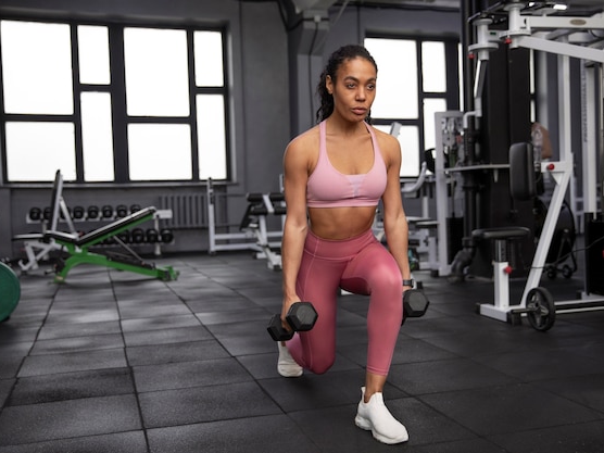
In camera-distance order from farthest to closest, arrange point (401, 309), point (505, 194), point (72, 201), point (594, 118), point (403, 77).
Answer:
1. point (403, 77)
2. point (72, 201)
3. point (505, 194)
4. point (594, 118)
5. point (401, 309)

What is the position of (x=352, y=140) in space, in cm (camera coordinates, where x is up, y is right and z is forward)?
(24, 14, 187)

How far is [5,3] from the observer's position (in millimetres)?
7387

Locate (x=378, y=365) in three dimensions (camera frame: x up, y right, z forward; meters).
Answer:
(-0.37, 0.20, 1.76)

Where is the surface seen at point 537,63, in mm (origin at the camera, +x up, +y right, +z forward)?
(2308, 3331, 9285)

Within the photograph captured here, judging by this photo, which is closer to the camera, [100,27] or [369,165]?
[369,165]

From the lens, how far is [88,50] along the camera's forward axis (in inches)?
311

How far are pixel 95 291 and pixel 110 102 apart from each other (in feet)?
12.4

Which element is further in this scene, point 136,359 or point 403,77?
point 403,77

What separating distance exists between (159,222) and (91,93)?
5.75 ft

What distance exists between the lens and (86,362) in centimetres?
270

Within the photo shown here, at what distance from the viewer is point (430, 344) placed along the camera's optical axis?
2.84 metres

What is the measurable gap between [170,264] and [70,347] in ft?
12.5

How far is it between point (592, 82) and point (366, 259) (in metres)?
2.40

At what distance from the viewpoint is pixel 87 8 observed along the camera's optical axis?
768cm

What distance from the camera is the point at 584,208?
11.9ft

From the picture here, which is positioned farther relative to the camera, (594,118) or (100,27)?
(100,27)

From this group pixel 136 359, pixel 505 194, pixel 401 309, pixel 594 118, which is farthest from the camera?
pixel 505 194

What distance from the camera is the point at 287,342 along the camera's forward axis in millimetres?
2274

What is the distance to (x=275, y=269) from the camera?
234 inches

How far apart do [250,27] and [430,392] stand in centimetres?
685

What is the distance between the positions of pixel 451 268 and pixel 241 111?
4.27m

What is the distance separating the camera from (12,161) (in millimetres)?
7728
